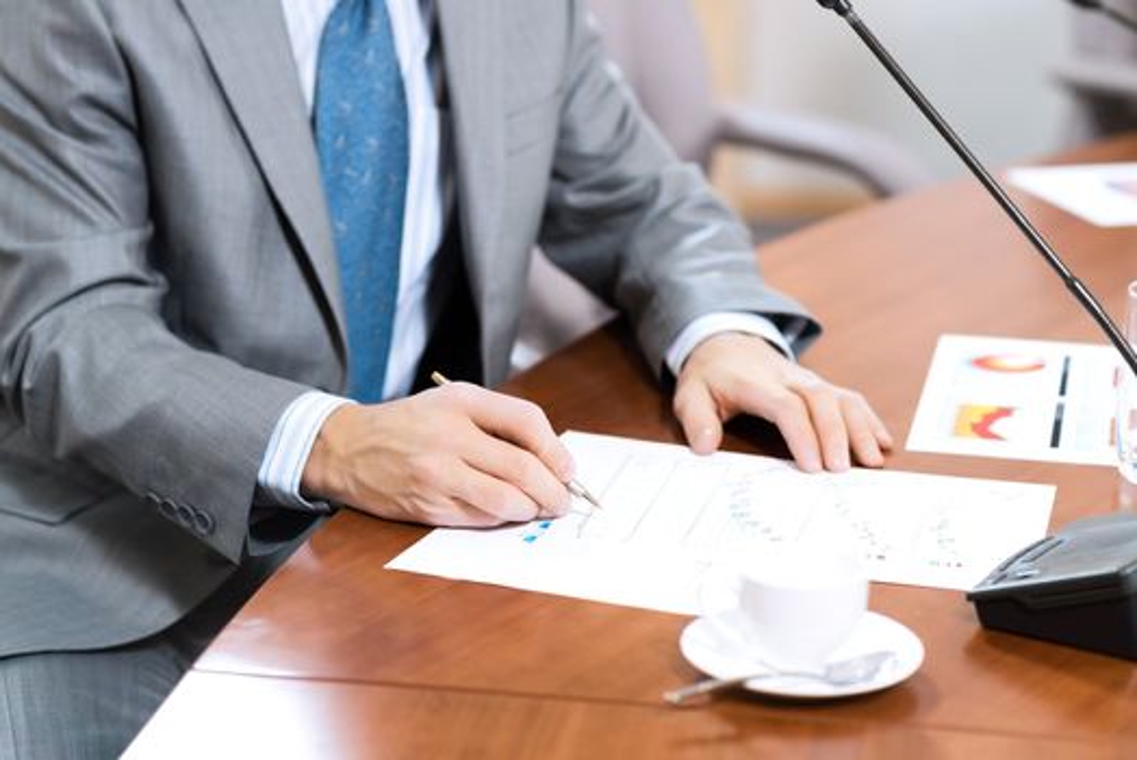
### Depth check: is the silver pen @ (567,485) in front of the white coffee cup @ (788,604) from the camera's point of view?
nope

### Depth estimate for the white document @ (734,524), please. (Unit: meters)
Approximately 1.626m.

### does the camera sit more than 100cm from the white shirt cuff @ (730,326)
yep

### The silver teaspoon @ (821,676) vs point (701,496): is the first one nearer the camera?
yep

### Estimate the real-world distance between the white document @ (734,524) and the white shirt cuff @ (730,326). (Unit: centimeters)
I get 30.1cm.

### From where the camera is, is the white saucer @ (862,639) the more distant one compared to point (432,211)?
nope

